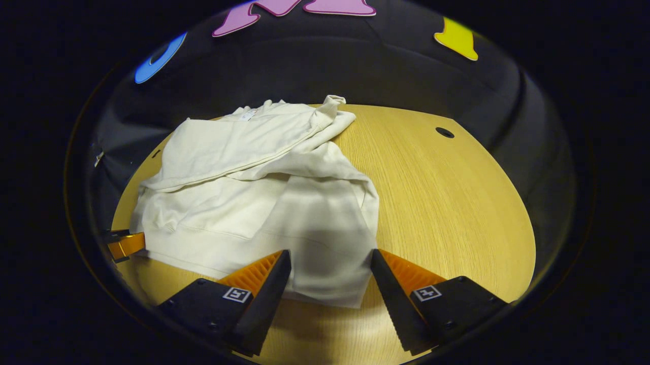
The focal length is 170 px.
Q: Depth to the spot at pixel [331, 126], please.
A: 269 mm.
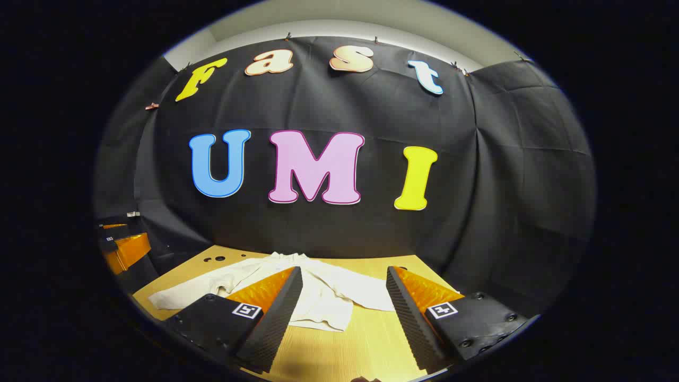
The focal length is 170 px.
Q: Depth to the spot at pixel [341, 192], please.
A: 650 mm.
